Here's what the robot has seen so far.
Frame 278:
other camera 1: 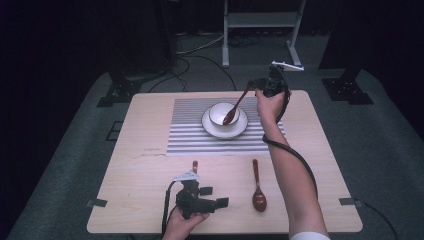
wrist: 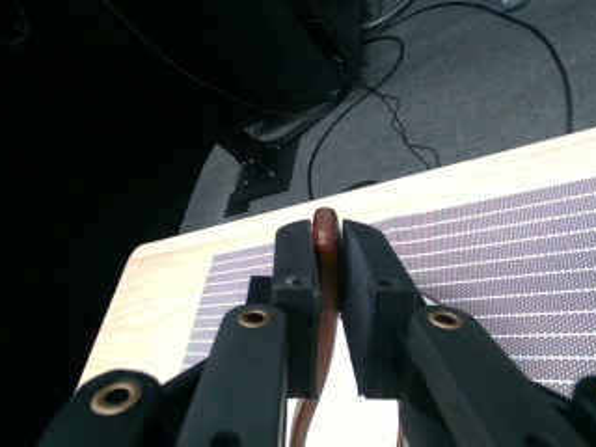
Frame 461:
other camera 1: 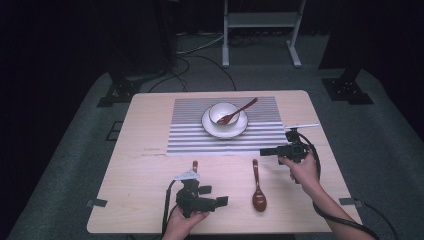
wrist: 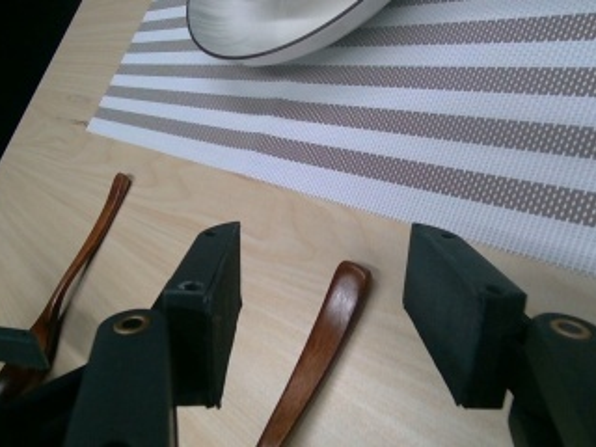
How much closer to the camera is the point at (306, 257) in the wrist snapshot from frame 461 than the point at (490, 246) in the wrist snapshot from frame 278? 0.094 meters
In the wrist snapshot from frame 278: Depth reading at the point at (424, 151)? 1.265 meters
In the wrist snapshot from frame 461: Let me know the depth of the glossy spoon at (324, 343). 0.161 meters
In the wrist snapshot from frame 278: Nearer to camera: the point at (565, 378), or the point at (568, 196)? the point at (565, 378)
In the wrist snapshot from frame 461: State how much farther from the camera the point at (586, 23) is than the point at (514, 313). 0.081 meters
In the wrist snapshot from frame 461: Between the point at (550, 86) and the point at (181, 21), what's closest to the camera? the point at (550, 86)
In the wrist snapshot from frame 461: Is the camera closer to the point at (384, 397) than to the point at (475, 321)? no
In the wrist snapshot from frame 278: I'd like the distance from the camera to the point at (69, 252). 1.077 meters
